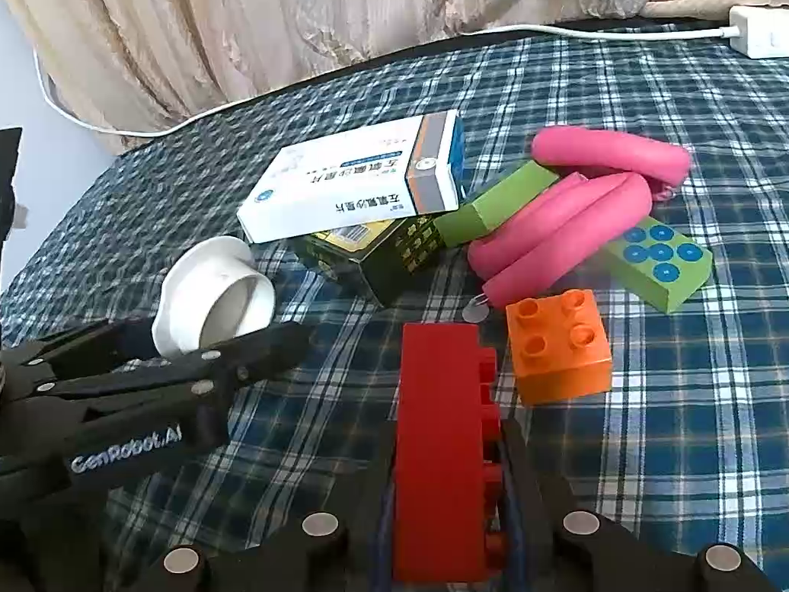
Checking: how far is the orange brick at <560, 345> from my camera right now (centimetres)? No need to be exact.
15 cm, roughly.
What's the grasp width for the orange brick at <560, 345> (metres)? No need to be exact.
I'd estimate 0.03 m.
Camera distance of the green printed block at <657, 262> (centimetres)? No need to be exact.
The depth is 17 cm.
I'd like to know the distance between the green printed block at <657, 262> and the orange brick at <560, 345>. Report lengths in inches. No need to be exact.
2 in
